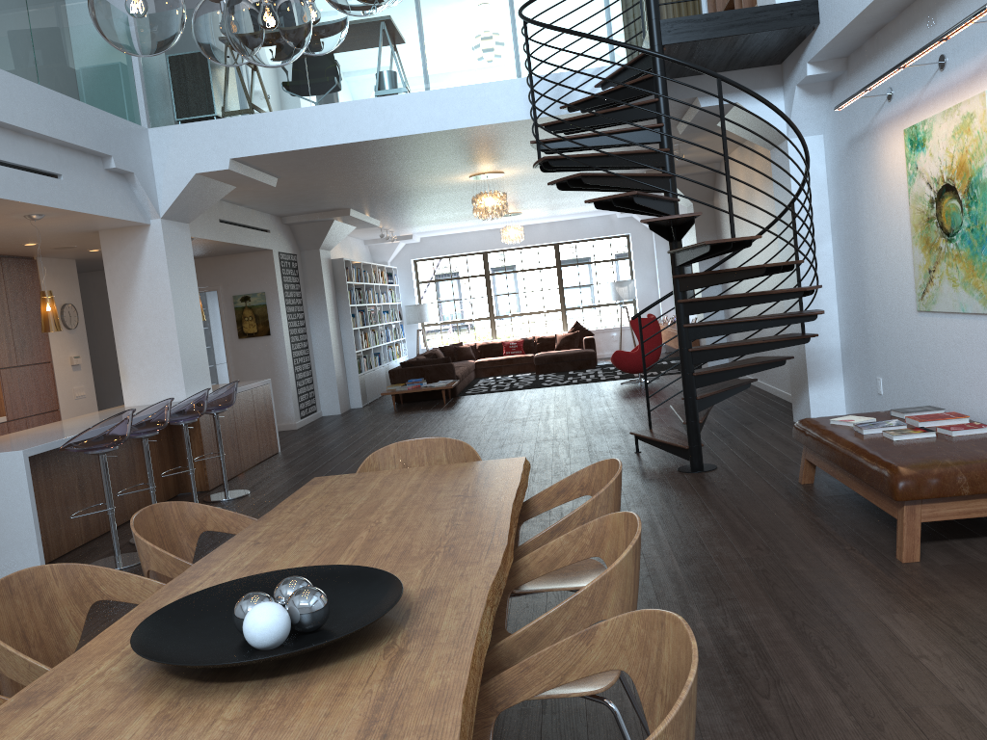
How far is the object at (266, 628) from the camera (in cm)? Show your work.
Endpoints: (266, 601), (266, 650)
True size ≈ 10.4 cm
Apparent size = 650 - 601 = 49 px
Focal length ≈ 850 px
Distance from the camera = focal length * true size / apparent size = 850 * 10.4 / 49 = 180.4 cm
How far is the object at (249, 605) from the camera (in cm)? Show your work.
Endpoints: (236, 626), (270, 595)
True size ≈ 10.4 cm
Apparent size = sqrt((270 - 236)^2 + (626 - 595)^2) = 46 px
Distance from the camera = focal length * true size / apparent size = 850 * 10.4 / 46 = 192.2 cm
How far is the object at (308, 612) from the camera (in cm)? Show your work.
Endpoints: (308, 586), (308, 632)
True size ≈ 10.3 cm
Apparent size = 632 - 586 = 46 px
Distance from the camera = focal length * true size / apparent size = 850 * 10.3 / 46 = 190.3 cm
